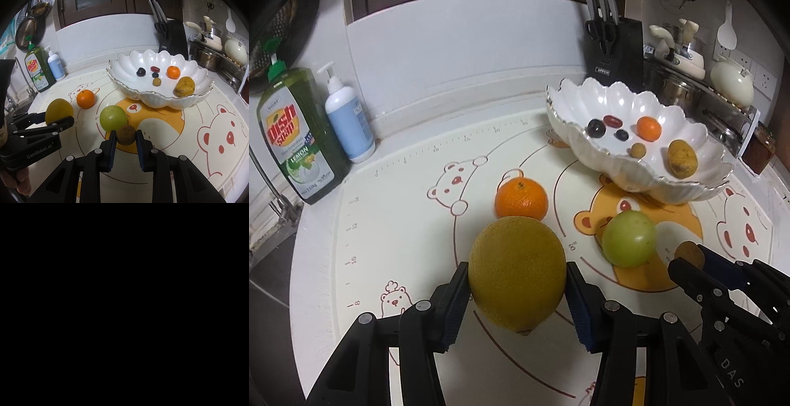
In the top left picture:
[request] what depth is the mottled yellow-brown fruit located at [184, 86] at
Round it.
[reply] 0.19 meters
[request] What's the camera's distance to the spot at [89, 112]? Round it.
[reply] 0.21 meters
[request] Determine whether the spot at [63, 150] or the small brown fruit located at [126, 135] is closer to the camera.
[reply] the small brown fruit located at [126, 135]
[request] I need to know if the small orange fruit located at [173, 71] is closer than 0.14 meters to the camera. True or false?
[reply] false
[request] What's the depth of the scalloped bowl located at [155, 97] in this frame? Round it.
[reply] 0.13 meters
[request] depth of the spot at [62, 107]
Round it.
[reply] 0.14 meters
